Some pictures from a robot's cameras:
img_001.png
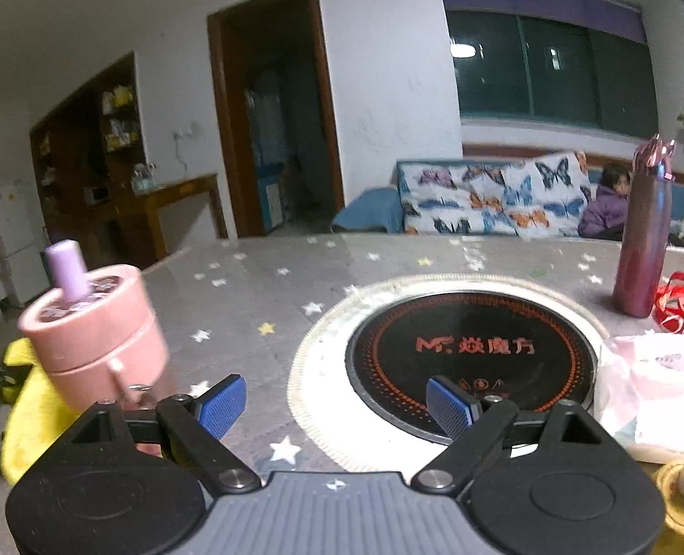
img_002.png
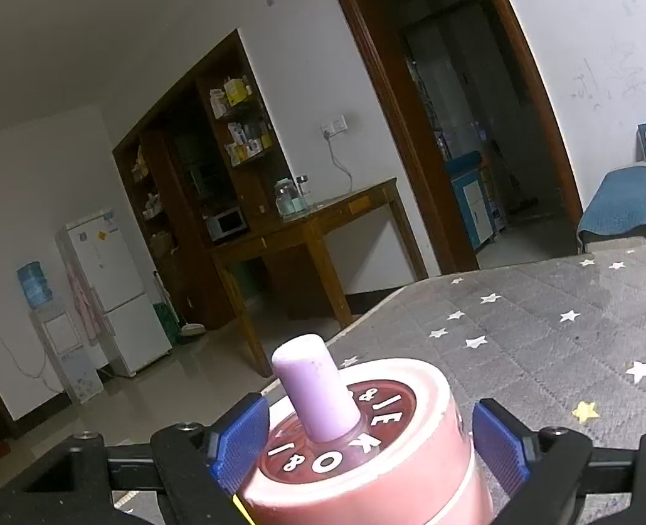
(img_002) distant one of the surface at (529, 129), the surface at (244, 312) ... The surface at (529, 129).
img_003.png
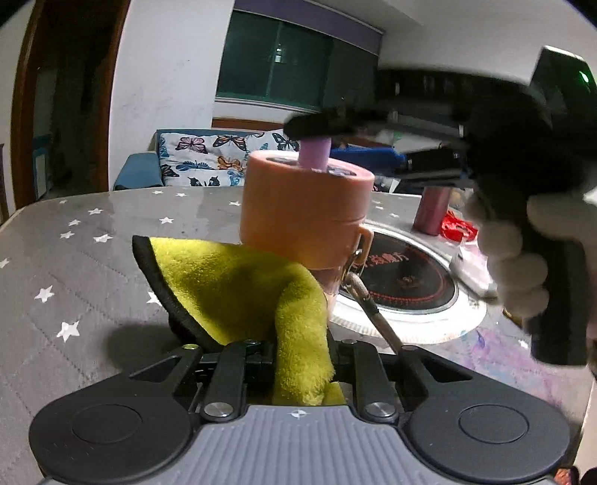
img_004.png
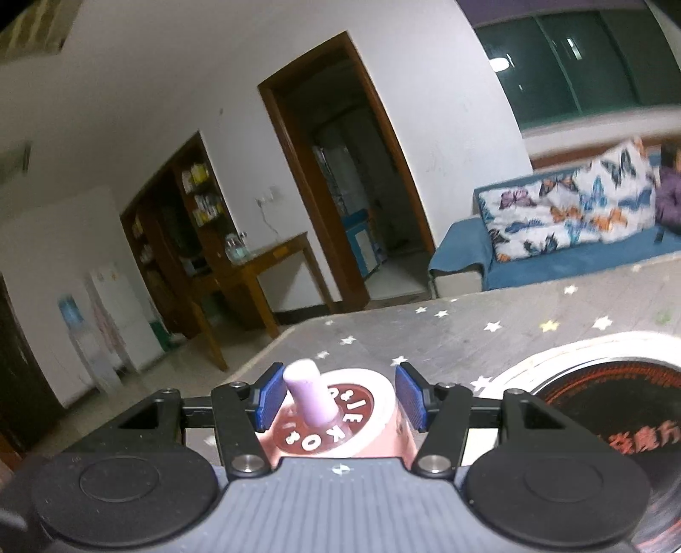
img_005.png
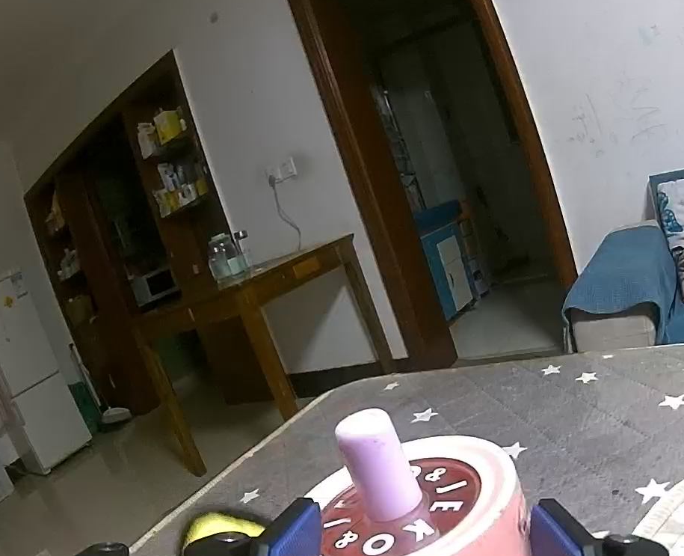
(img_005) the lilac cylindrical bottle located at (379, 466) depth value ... 5.0 inches.
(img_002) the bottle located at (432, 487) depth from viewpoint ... 3.8 inches.
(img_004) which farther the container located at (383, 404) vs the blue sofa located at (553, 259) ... The blue sofa.
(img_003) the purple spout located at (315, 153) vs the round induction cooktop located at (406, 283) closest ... The purple spout.
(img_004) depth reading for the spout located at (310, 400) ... 6.0 inches.
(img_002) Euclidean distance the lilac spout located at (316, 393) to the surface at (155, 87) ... 161.8 inches.
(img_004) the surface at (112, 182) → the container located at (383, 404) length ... 202.8 inches.
